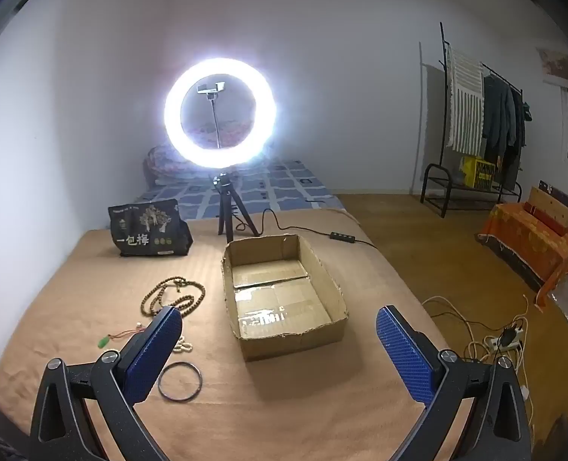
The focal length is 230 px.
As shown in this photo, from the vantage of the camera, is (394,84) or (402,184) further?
(402,184)

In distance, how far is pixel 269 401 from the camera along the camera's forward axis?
0.241 m

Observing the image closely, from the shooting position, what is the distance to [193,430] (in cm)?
19.2

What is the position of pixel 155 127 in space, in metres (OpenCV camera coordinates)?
(-0.845, -0.692, 1.253)

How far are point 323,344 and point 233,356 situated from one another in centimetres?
13.7

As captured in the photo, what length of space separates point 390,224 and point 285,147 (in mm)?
949

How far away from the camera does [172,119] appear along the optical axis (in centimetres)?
45.1

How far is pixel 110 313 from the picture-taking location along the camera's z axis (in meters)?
0.355

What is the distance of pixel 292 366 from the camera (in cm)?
29.2

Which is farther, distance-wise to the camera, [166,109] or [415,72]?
[415,72]

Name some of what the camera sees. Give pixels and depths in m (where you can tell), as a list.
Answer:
- bangle (180, 381)
- clothes rack (472, 141)
- switch (342, 237): 0.609 m

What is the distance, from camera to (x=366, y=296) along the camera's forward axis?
419 millimetres

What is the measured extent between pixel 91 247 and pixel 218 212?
49.0 centimetres

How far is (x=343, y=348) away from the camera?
31.5cm

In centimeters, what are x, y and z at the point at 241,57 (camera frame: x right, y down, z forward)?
(-29.8, -124.6, 130.0)

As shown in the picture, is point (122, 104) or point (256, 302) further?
point (122, 104)

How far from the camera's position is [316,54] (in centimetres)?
135.6

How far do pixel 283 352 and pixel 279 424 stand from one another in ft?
0.358
